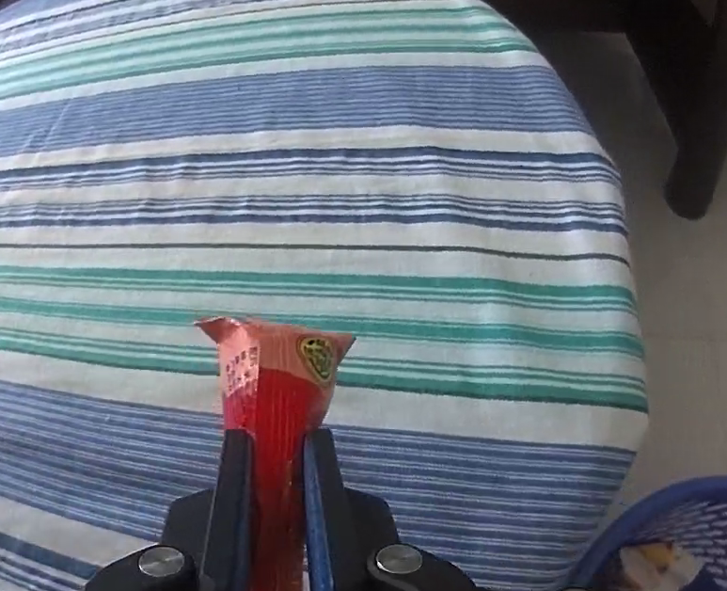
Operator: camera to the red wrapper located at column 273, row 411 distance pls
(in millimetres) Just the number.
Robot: 114
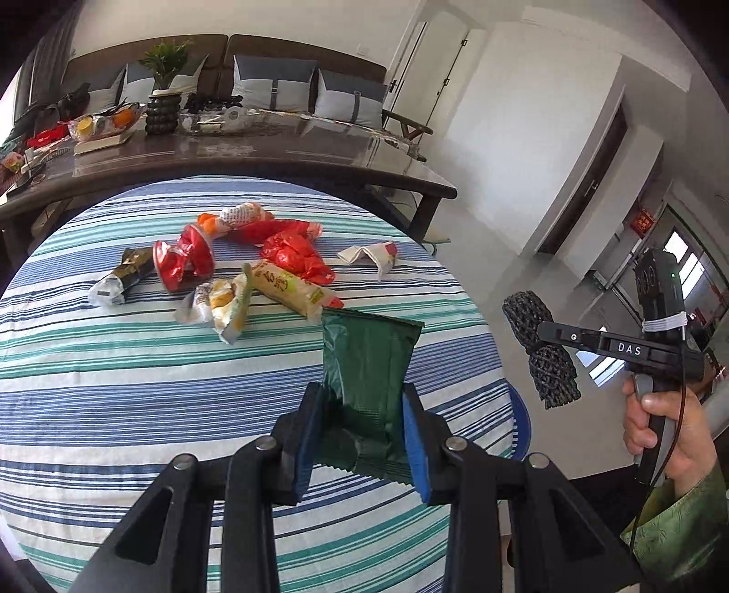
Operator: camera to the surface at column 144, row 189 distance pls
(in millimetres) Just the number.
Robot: 349
